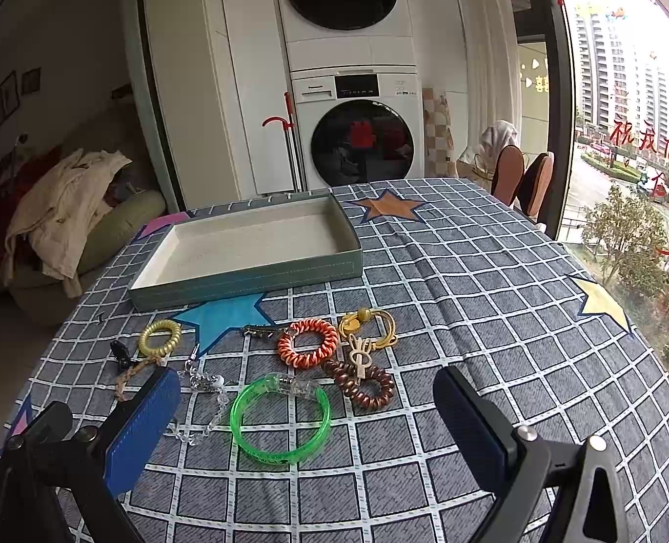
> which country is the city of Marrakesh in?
Marrakesh is in Morocco.
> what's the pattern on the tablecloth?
It's a dark grey cloth with a white grid and some coloured stars.
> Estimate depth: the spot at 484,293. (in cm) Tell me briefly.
Maybe 30.9 cm.
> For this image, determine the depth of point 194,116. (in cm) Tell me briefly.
Roughly 98.6 cm.
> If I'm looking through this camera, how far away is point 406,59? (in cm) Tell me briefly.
The camera is 111.8 cm from point 406,59.
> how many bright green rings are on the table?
There is one bright green ring on the table.
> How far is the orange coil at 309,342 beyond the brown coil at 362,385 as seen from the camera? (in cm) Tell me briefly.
4.5 cm behind.
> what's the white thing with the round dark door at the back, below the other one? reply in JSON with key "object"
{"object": "front-loading laundry machine"}
